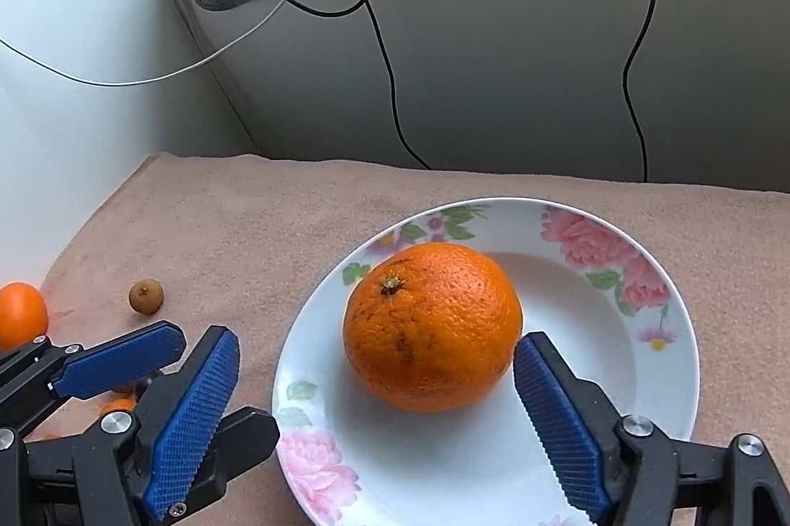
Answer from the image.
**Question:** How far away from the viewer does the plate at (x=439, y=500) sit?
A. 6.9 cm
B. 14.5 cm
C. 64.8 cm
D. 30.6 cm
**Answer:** B

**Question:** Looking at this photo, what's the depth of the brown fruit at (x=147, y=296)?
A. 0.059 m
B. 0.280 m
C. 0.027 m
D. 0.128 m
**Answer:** B

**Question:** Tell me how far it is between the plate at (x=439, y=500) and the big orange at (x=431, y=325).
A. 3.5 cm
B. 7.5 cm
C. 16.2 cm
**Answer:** B

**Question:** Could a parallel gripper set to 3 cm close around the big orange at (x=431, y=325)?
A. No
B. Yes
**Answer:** A

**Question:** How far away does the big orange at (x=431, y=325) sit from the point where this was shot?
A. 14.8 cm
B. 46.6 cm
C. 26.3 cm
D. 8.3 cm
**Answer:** A

